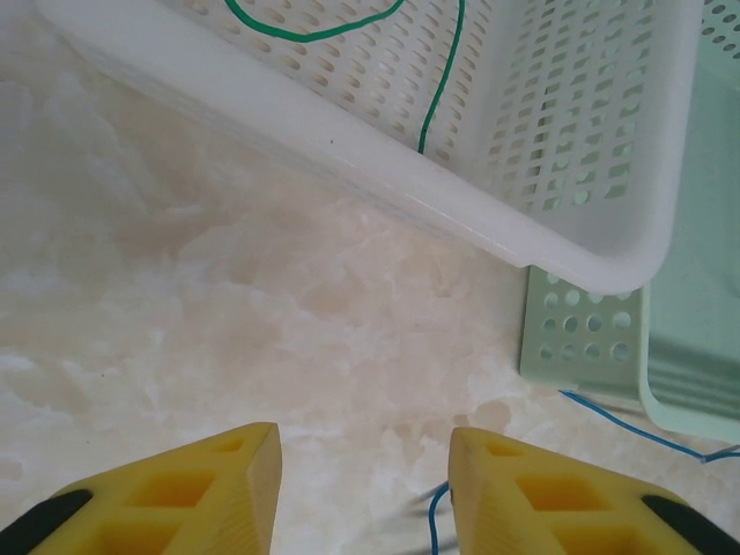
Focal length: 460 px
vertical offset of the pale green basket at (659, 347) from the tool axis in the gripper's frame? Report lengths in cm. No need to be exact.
Go 11 cm down.

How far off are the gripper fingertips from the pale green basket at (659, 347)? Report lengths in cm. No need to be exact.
31 cm, roughly.

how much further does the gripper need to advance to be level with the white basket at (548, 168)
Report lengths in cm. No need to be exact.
Roughly 15 cm ahead of the tips.

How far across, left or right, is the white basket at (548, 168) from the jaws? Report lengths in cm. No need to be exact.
Maybe 9 cm right.

